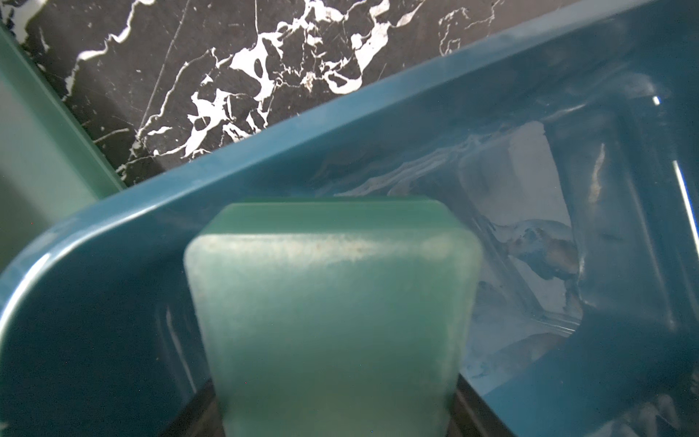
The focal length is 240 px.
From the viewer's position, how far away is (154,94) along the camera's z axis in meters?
0.138

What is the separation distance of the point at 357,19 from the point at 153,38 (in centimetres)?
11.7

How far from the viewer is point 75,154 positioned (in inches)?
4.45

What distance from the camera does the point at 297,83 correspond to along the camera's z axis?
0.147 m

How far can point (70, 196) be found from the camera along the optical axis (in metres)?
0.110

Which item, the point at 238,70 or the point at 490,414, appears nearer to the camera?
the point at 490,414

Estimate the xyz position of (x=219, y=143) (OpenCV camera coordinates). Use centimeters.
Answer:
(-7.0, -4.2, 14.3)

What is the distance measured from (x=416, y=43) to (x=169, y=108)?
0.152 meters

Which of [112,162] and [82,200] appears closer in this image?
[82,200]

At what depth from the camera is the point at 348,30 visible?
148 millimetres

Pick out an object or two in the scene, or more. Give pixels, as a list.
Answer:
- dark green pencil case [332, 303]

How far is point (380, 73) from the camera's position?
0.152m

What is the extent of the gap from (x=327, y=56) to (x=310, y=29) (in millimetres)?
17

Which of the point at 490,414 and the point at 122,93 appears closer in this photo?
the point at 490,414

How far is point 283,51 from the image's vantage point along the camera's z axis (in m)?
0.145

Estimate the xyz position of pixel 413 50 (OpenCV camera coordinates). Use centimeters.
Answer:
(4.7, -9.9, 15.3)

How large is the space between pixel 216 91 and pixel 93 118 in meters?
0.067

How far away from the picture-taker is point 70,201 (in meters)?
0.110
